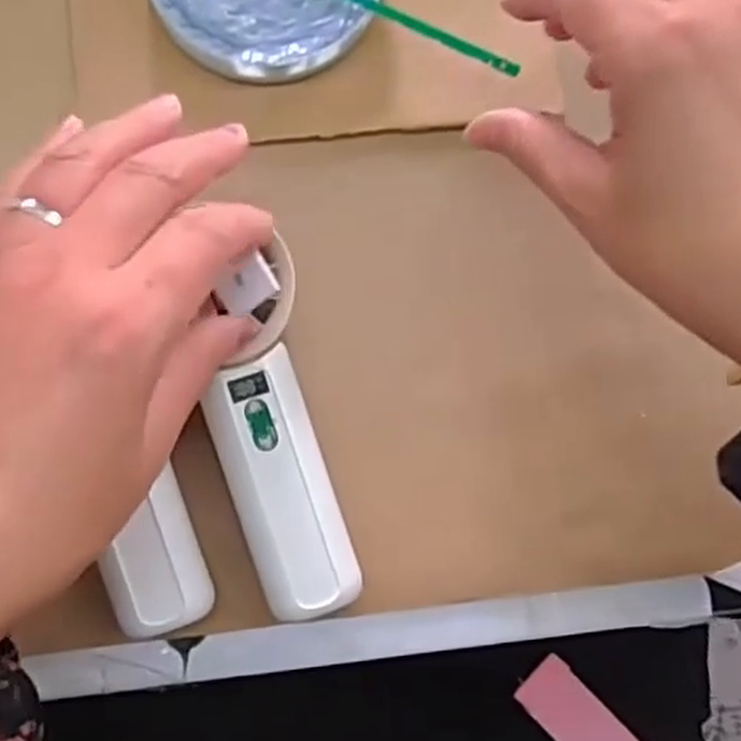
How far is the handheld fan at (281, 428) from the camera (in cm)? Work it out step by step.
Edge pixels: (242, 266), (318, 617)
Physical span: about 13.4 cm
Span in pixels = sqrt((318 - 242)^2 + (617 - 266)^2) = 359 px
Focal length: about 850 px
Depth = focal length * physical span / span in pixels = 850 * 13.4 / 359 = 31.7 cm
